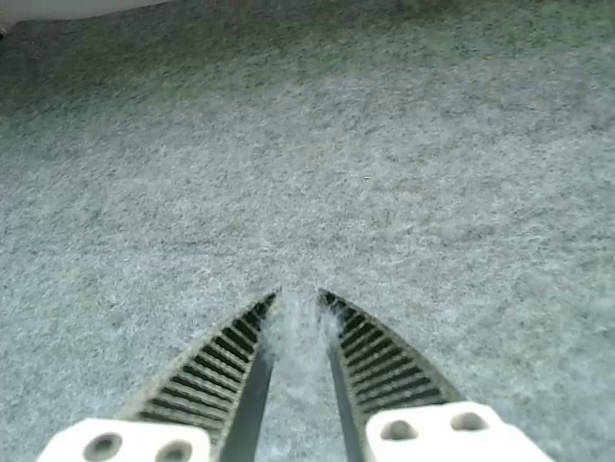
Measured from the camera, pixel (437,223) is twenty-one centimetres away.
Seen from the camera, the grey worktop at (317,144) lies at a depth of twenty-seven centimetres.
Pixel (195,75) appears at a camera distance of thirty-five centimetres.
